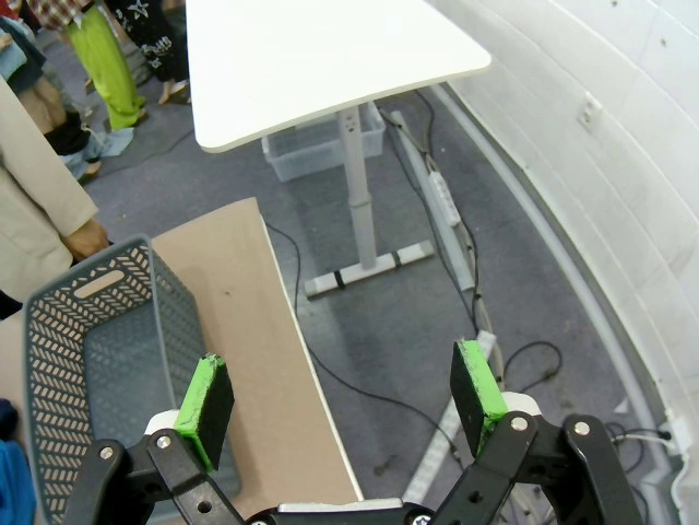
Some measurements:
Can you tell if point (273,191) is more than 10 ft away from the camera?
nope
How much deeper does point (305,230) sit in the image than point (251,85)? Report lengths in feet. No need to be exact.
Behind point (251,85), at a greater camera distance, sits point (305,230), by 3 ft.
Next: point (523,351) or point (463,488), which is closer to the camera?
Depth-wise, of point (523,351) and point (463,488), the nearer is point (463,488).
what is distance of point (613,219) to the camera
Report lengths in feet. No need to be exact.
Measured from the camera, point (613,219) is 3 ft away.
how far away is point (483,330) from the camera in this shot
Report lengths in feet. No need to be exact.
Point (483,330) has a depth from the camera of 4 ft.
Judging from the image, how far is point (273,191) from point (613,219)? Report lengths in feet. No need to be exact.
Measured in 3D, the distance from point (273,191) to point (613,219) is 4 ft.
